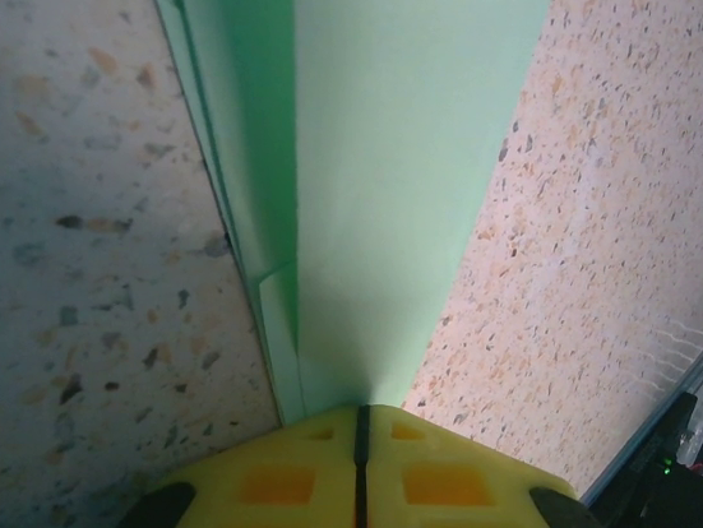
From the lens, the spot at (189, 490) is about 62 millimetres away.
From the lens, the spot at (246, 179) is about 61 millimetres away.
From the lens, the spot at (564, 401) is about 184 millimetres away.
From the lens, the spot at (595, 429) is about 232 millimetres away.
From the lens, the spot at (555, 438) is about 192 millimetres away.
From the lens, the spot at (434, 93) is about 78 millimetres away.
